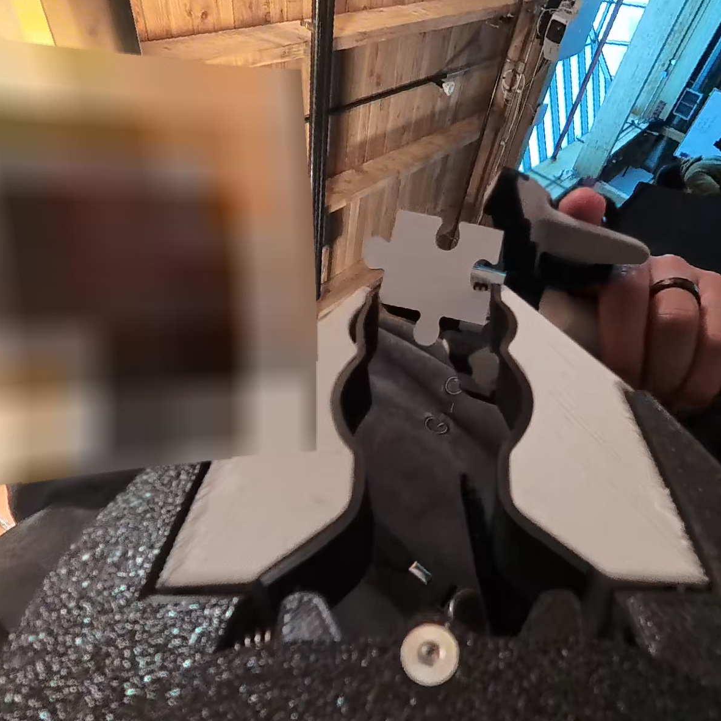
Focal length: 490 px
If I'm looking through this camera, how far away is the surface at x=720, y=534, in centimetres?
6.1 cm

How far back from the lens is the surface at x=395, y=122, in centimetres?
452.6 cm

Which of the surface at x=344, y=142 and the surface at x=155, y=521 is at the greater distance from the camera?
the surface at x=344, y=142

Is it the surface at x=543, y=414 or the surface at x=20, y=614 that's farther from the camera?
the surface at x=20, y=614

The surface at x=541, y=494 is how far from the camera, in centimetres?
7.1 cm

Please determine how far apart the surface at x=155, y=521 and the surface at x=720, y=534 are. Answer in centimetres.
7.9 cm

